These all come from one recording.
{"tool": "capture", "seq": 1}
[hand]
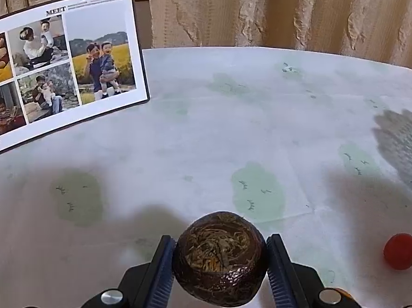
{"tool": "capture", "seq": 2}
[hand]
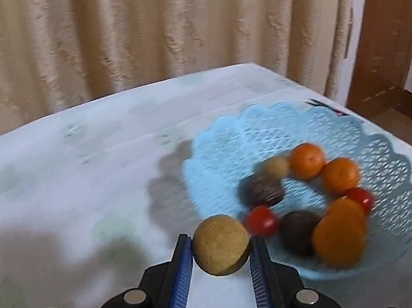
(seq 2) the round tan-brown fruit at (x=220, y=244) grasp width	2.3 cm
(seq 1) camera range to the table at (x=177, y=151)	27.0 cm
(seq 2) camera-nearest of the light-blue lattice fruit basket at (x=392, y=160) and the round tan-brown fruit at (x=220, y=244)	The round tan-brown fruit
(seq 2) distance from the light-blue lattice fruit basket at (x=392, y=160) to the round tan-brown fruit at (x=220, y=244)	23.0 cm
